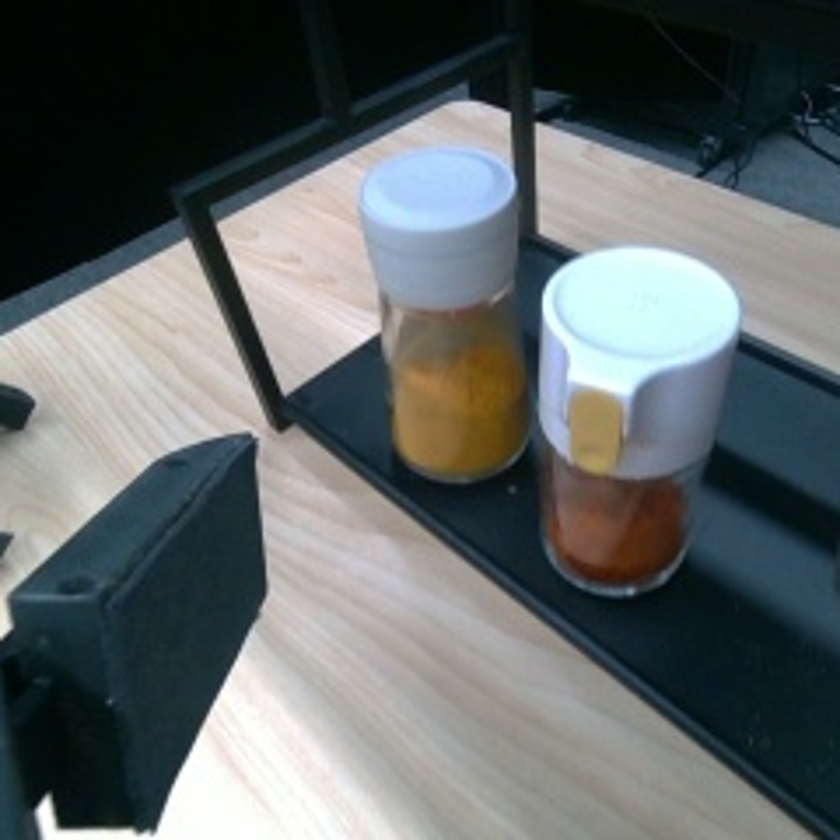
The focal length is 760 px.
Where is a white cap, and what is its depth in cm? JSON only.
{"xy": [439, 222], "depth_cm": 25.2}
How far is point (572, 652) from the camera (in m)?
0.306
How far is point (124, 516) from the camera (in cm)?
7.6
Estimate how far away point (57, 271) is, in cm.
111.5
